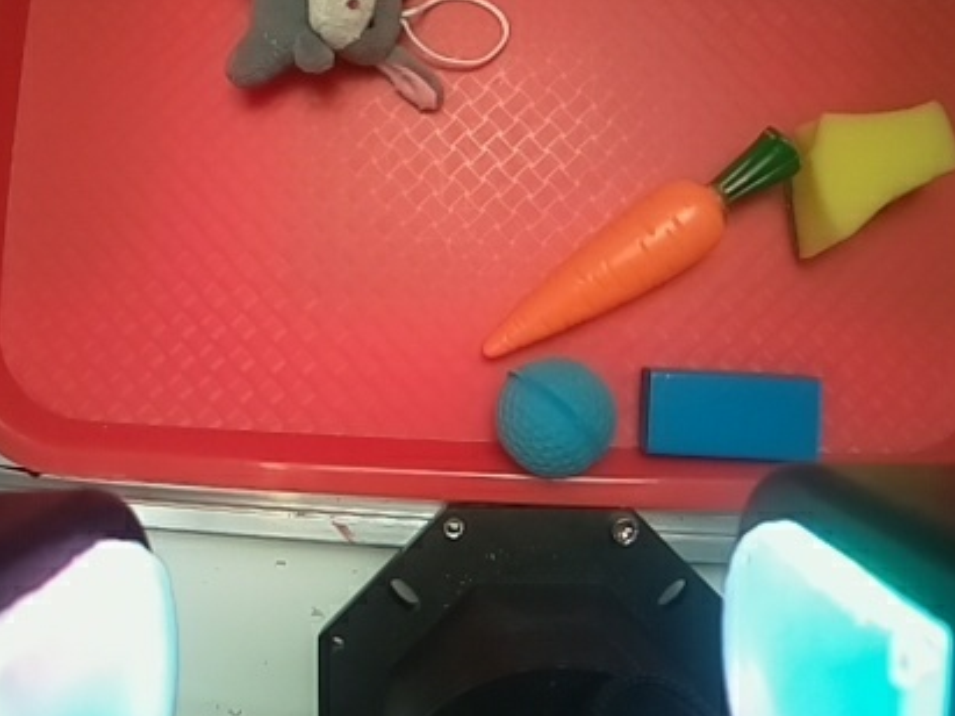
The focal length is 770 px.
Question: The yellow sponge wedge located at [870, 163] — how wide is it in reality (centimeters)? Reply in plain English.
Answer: To grasp the yellow sponge wedge located at [870, 163], the gripper must open about 4 centimeters.

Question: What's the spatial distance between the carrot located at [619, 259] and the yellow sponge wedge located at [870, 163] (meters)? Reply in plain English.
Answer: The carrot located at [619, 259] and the yellow sponge wedge located at [870, 163] are 0.09 meters apart.

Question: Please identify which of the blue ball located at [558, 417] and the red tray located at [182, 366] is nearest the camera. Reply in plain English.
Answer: Of the red tray located at [182, 366] and the blue ball located at [558, 417], the one nearer the lens is the blue ball.

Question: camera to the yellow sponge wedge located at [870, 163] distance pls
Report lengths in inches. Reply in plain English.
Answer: The yellow sponge wedge located at [870, 163] sits 10 inches from the camera.

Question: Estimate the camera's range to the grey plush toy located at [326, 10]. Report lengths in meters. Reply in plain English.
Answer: From where the picture was taken, the grey plush toy located at [326, 10] is about 0.27 meters away.

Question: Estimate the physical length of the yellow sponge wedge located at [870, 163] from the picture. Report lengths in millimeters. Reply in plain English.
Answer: Taking its longest dimension, the yellow sponge wedge located at [870, 163] measures about 61 millimeters.

